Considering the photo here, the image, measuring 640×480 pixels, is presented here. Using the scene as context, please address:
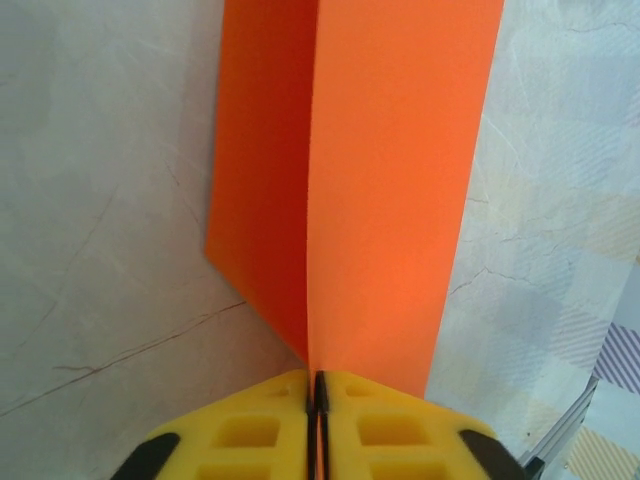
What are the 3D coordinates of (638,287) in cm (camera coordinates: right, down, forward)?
(43.9, 6.3, 52.6)

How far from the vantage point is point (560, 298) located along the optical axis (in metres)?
0.30

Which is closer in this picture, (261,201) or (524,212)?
(261,201)

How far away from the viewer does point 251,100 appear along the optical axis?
7.2 centimetres

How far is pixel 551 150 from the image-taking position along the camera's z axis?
0.20 m

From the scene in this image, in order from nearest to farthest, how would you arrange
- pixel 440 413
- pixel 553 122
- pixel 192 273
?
1. pixel 440 413
2. pixel 192 273
3. pixel 553 122

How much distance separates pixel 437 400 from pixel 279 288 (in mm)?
159

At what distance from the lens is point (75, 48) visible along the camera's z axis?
62mm

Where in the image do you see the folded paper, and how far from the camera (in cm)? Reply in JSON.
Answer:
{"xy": [390, 200], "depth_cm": 12.0}

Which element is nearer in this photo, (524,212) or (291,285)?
(291,285)

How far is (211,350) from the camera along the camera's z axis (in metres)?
0.10

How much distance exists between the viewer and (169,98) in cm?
7.4

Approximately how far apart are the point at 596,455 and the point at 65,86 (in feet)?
2.57

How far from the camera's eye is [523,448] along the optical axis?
380mm

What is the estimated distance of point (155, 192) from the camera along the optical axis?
7.7 centimetres

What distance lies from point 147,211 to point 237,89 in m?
0.03

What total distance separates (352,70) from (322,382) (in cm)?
7.4

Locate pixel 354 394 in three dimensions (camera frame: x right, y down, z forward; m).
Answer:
(0.008, 0.030, 0.077)
